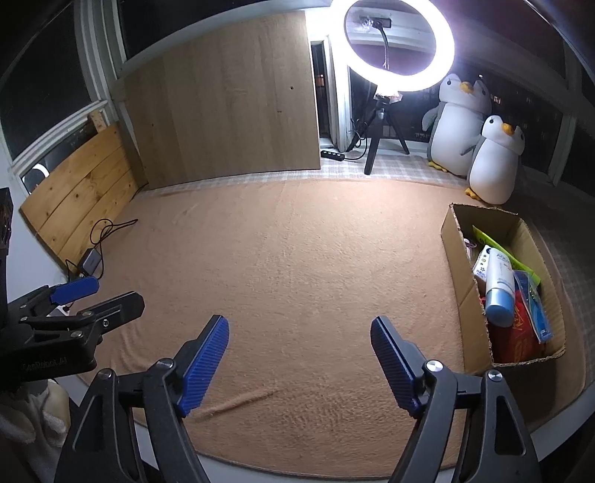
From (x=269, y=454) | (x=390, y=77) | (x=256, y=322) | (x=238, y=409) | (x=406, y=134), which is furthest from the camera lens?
(x=406, y=134)

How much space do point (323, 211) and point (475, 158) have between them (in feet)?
1.179

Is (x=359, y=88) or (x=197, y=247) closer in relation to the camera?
(x=197, y=247)

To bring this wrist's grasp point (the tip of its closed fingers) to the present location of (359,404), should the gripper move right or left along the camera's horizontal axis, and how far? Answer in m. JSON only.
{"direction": "right", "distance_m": 0.063}

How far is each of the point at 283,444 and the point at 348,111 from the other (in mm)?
666

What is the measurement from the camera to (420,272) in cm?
30.0

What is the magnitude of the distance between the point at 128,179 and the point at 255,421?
31.19 inches

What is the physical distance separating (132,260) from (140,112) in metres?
0.445

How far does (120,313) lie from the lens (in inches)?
4.36

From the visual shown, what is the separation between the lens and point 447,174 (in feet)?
1.522

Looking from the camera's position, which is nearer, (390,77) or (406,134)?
(390,77)

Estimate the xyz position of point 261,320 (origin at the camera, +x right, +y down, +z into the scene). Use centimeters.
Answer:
(-4.8, 8.0, 28.8)

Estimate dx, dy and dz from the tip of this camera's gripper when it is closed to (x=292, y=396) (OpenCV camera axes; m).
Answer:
(-0.008, 0.116, 0.091)

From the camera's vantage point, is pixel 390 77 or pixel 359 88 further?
pixel 359 88

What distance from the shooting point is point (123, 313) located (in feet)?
0.374

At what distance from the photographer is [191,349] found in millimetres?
80

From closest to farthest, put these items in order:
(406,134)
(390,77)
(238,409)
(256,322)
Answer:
(238,409), (256,322), (390,77), (406,134)

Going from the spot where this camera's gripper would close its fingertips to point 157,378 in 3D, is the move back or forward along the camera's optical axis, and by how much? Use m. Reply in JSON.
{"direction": "back", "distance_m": 0.070}

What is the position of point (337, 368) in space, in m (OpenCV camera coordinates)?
(0.043, 0.124, 0.236)

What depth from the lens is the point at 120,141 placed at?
0.517 m

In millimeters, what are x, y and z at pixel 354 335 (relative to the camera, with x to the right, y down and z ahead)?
(67, 93, 258)

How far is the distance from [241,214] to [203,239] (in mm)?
90

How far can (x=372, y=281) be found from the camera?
304 mm

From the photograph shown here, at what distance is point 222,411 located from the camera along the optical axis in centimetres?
21.2

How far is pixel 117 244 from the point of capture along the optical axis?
45.7 centimetres

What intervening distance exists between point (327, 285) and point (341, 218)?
0.141 meters

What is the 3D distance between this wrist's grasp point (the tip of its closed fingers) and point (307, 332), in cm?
15.1
